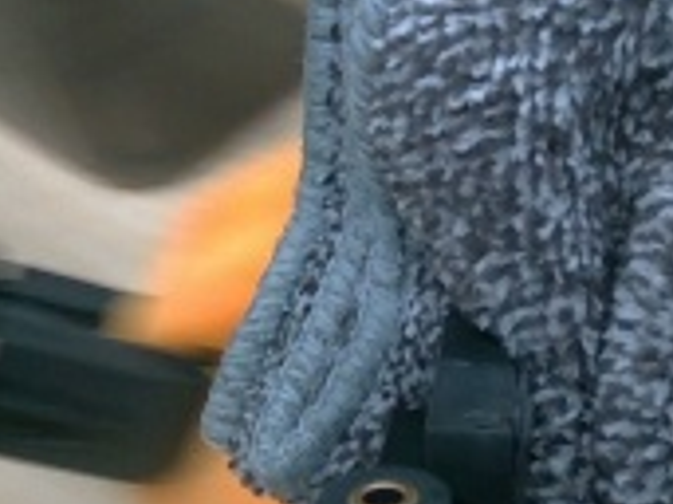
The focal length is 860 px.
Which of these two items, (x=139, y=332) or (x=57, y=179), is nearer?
(x=139, y=332)

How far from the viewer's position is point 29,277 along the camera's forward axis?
0.533 ft

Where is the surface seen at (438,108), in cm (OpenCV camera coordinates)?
(1.0, -1.3, 8.0)

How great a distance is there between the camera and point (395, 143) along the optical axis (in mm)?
82

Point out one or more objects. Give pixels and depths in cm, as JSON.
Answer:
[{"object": "grey cloth", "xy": [663, 131], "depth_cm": 7.9}]

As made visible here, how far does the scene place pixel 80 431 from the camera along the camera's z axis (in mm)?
146

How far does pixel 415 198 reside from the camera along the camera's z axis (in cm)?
8.4

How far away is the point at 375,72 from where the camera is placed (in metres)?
0.081

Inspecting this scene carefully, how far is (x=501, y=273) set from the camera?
8.2 cm

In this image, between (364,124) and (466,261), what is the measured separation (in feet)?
0.055

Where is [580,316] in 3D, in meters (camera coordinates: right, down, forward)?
(0.024, 0.006, 0.080)

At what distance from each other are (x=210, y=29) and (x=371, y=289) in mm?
304

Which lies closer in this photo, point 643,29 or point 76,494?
point 643,29

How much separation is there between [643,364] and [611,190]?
17 millimetres

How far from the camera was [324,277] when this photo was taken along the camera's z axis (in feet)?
0.319

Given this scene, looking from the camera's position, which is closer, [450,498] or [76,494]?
[450,498]

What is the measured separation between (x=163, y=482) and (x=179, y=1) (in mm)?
278

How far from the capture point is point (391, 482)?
73 millimetres
